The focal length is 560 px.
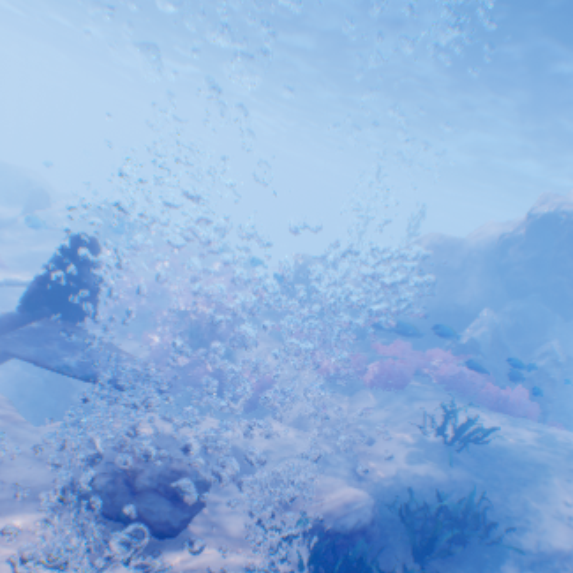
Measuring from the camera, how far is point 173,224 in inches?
3118

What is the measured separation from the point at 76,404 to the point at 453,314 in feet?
40.9

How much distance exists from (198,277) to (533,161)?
71.8 ft

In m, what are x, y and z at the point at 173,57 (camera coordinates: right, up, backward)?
(-7.62, 14.83, -42.04)

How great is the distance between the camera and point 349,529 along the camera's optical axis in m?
8.51

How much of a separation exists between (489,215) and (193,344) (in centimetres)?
5436

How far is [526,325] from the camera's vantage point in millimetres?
19377

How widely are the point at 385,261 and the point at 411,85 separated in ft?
40.5

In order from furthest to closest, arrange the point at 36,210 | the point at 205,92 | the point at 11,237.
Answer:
the point at 205,92, the point at 36,210, the point at 11,237

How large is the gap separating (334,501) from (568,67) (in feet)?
60.9

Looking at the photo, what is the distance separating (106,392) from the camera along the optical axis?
15469 mm

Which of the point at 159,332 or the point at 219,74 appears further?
the point at 219,74

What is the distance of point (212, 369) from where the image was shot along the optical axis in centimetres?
1638

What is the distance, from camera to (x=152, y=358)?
16.9 metres

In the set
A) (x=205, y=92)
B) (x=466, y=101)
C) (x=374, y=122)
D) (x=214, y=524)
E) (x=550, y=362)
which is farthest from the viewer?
(x=205, y=92)

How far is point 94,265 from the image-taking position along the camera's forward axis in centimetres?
1040

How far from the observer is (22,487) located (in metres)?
7.28

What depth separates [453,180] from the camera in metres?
51.1

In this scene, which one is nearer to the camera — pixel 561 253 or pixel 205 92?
pixel 561 253

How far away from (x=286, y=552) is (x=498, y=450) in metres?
6.34

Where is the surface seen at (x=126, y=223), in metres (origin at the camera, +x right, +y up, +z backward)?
(-4.71, 1.66, -17.30)

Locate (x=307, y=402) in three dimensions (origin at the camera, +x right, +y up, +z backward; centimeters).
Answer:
(56, -315, -1453)
